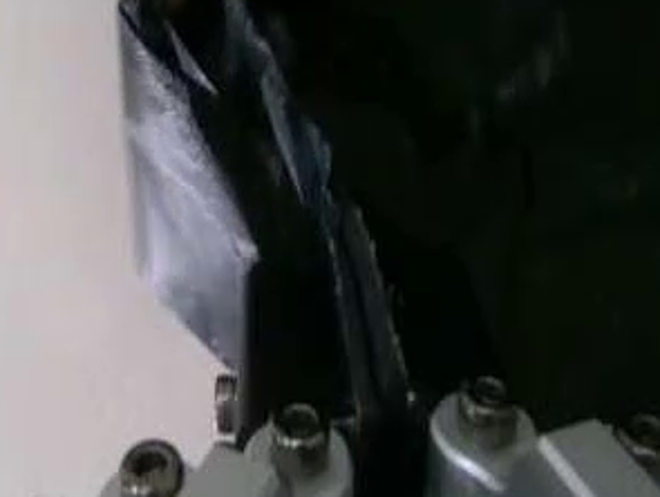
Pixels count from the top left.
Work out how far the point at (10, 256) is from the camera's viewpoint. roughly 298 mm
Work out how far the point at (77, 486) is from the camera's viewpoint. roughly 403 mm
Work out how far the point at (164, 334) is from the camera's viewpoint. roughly 318 mm
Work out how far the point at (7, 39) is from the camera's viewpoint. roughly 237 mm
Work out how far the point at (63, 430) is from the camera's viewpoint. roughly 369 mm
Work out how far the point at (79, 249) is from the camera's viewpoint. roughly 292 mm
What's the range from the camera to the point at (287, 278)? roughly 122 mm
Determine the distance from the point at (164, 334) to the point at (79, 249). roughly 49 mm
